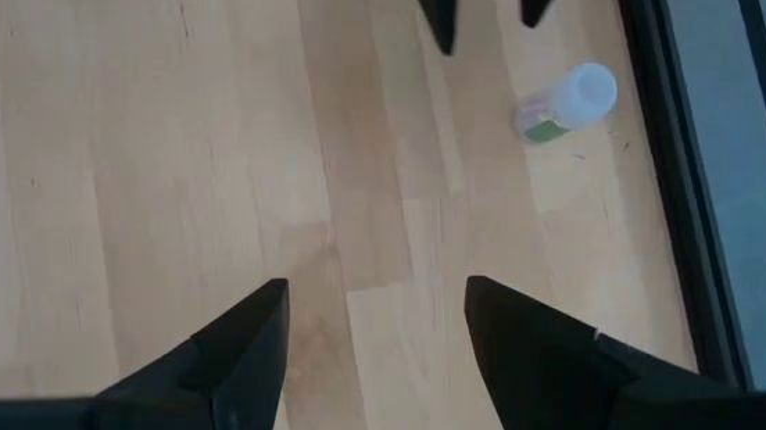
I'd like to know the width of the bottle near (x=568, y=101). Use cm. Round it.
3cm
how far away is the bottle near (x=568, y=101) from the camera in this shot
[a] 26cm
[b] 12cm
[a]
